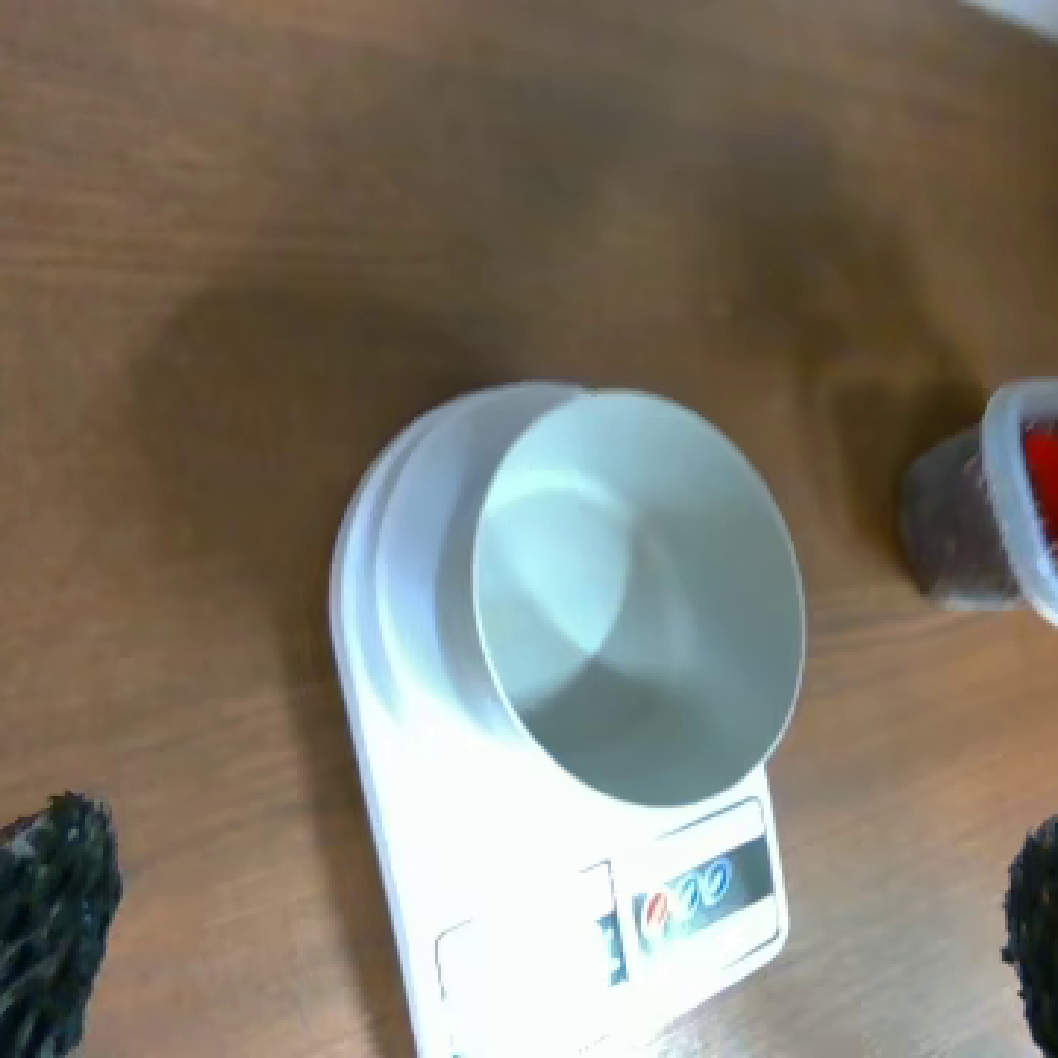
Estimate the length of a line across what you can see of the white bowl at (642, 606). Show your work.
Actual span ≈ 11.8 cm
Edges: (639, 395), (639, 803)
Span in the image = 803 - 395 = 408 px
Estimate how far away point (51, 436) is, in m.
0.27
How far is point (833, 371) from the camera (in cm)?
48.4
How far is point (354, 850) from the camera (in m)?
0.29
